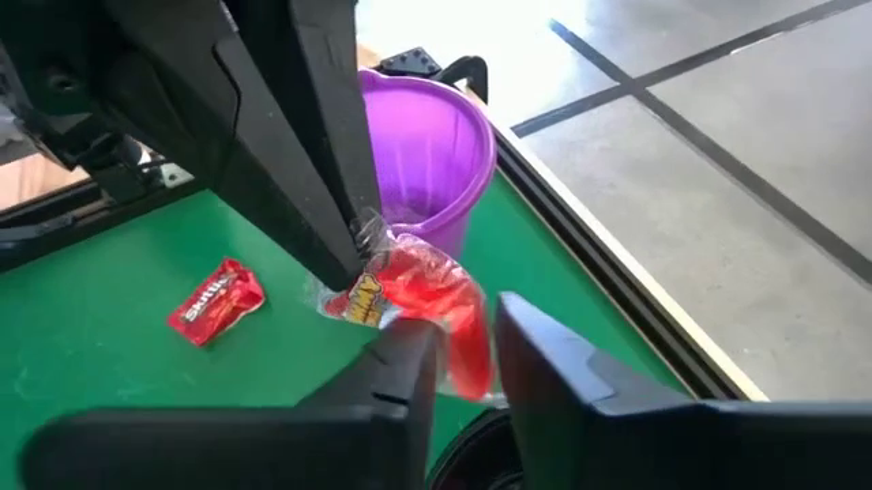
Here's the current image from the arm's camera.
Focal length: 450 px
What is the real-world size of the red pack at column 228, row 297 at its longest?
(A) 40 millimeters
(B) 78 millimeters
(B)

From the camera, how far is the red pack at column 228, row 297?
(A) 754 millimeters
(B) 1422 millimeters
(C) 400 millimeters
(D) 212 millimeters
(C)

